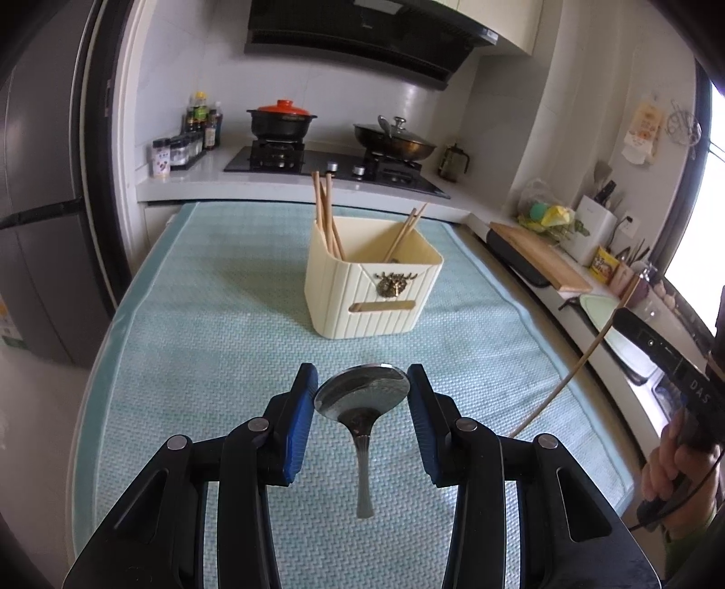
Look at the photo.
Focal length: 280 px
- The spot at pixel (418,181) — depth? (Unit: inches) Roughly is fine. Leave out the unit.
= 39
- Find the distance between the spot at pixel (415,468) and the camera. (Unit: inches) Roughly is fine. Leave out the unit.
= 10
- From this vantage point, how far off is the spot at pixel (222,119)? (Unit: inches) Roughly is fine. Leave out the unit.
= 35
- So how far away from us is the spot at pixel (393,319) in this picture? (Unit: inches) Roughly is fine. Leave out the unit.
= 15
